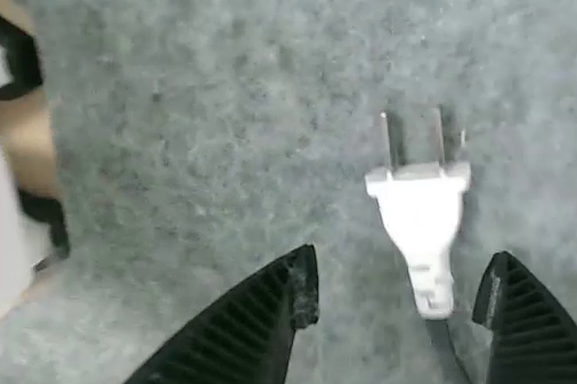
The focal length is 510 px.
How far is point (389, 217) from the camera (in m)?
0.13
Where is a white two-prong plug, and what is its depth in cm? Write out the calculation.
Pixel: (420, 197)
Opposite edges: (378, 206), (461, 217)
Apparent size = sqrt((461 - 378)**2 + (217 - 206)**2) = 84 px
Real size ~ 2.1 cm
Distance = focal length * real size / apparent size = 510 * 2.1 / 84 = 12.8 cm
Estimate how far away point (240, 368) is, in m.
0.09
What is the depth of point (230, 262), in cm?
15.4
